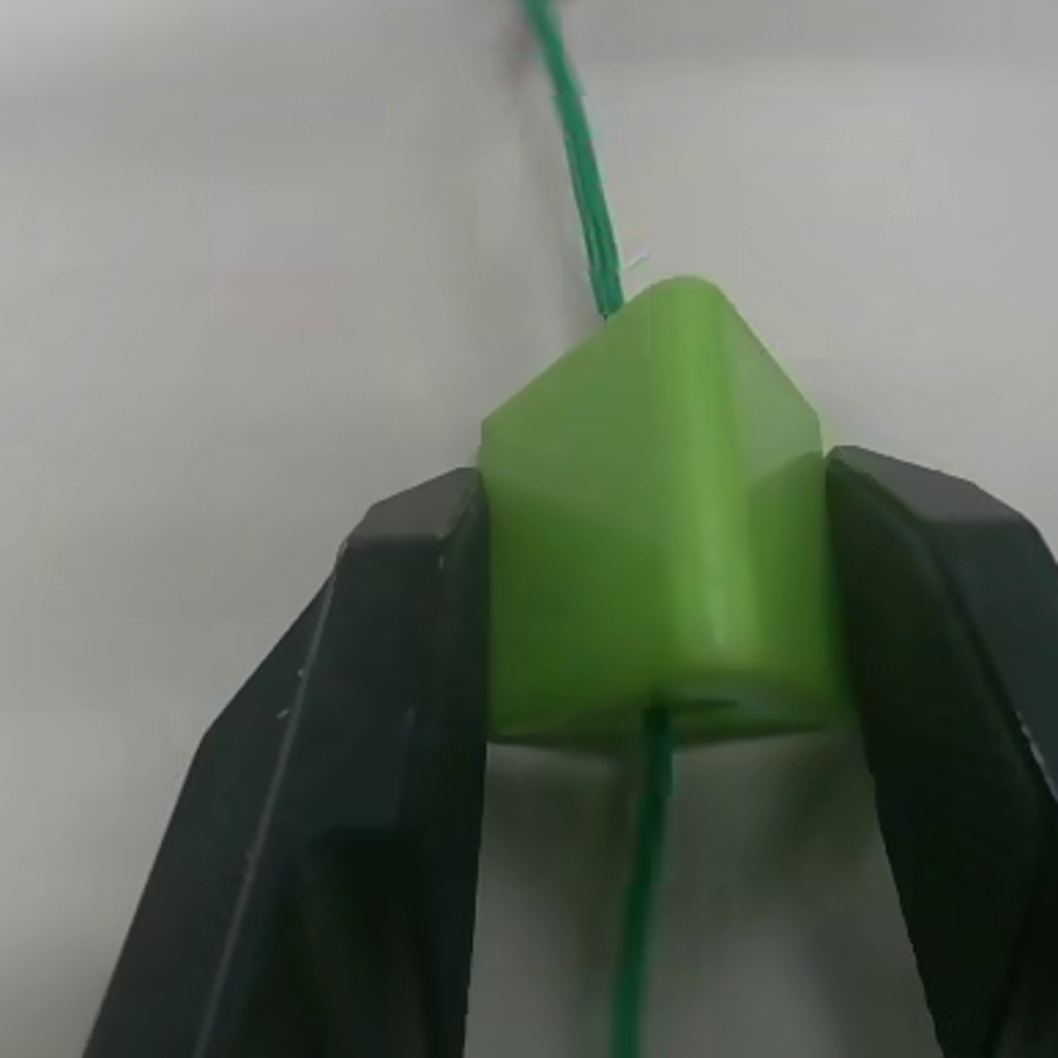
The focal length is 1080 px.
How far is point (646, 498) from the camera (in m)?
0.080
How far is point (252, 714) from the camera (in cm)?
6.9
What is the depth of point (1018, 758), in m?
0.060
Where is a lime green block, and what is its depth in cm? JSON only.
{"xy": [654, 518], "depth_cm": 7.9}
